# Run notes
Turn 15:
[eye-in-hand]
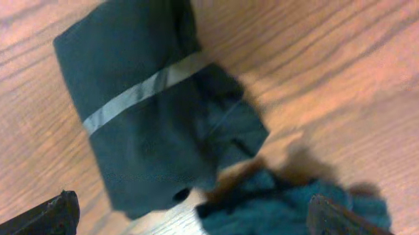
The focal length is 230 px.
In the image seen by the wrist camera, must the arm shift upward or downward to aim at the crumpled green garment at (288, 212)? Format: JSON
{"answer": "down"}
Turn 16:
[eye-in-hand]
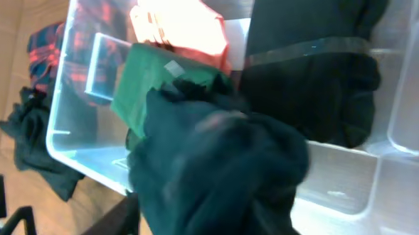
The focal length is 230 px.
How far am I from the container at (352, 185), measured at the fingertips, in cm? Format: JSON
{"answer_cm": 21.8}
